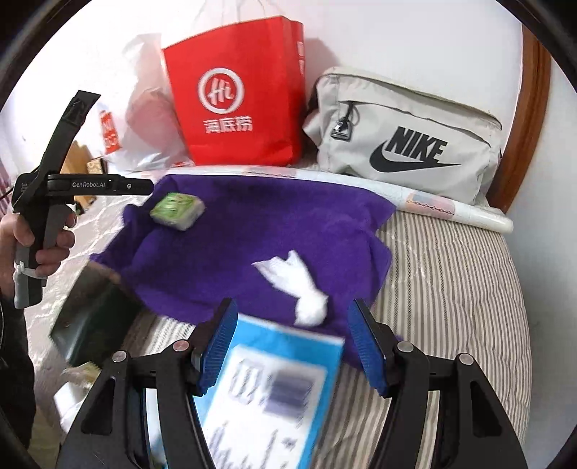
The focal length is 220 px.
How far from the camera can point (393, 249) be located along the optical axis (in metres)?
0.262

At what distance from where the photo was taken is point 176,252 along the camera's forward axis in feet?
0.867

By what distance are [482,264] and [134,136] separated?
2.101 ft

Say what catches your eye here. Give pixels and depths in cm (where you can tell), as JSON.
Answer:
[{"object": "crumpled white tissue", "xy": [299, 289], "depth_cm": 20.8}, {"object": "black box", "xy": [94, 318]}, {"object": "green tissue pack", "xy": [177, 211], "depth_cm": 28.2}, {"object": "purple towel", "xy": [252, 224], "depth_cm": 29.3}, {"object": "grey Nike bag", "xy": [408, 137], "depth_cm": 25.7}]

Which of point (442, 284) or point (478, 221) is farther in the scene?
point (478, 221)

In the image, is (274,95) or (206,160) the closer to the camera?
(274,95)

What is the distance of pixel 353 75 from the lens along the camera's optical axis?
24.9 centimetres

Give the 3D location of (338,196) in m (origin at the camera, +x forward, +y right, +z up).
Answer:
(0.282, 0.059, 0.065)

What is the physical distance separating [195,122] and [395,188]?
364 mm

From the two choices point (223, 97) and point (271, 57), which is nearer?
point (271, 57)

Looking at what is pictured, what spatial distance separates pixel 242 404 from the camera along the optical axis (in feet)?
0.361

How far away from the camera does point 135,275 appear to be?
238mm

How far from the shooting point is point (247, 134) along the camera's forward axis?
340 mm

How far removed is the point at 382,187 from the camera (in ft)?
0.945

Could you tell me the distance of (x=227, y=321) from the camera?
9.8 centimetres

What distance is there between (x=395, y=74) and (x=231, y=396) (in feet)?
1.683

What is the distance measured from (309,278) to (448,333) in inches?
6.56

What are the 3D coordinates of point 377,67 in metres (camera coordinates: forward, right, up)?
(0.295, 0.158, 0.335)
